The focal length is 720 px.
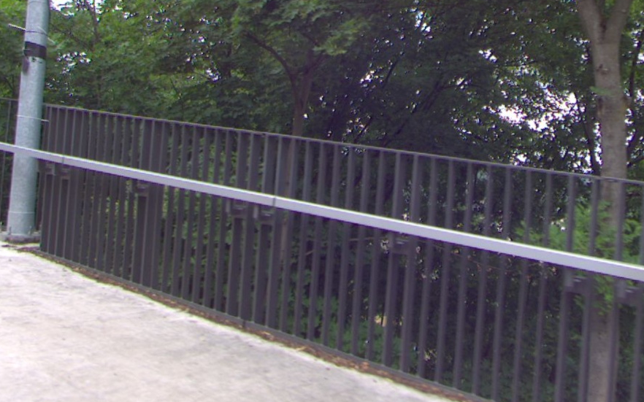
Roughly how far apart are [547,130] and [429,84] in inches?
109

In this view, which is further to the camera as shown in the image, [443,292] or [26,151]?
[443,292]

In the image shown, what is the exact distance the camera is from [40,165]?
6592 millimetres

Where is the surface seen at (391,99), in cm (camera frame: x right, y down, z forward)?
(123, -171, 1247)

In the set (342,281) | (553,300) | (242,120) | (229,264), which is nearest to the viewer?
(229,264)

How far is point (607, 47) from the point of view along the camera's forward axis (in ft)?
21.3

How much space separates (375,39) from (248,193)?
670 centimetres

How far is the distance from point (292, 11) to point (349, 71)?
456 centimetres

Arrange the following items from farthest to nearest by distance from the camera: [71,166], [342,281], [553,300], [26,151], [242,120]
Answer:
[342,281] → [553,300] → [242,120] → [26,151] → [71,166]

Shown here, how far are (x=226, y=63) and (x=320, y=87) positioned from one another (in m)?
1.55

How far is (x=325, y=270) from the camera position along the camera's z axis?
39.6ft

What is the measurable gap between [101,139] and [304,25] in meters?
2.41

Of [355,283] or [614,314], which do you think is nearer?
[614,314]

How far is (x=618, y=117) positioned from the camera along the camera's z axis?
256 inches

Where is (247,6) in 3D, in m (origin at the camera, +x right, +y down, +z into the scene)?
(-0.79, -1.98, 7.62)

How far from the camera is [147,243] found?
5814 millimetres

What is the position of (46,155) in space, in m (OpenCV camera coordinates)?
(-2.37, -0.39, 6.43)

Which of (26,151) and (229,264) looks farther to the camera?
(229,264)

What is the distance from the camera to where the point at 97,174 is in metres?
6.18

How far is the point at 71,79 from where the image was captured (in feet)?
40.9

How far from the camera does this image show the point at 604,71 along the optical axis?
6.50 m

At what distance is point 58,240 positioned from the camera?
6.56 meters

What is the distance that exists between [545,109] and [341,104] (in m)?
4.28
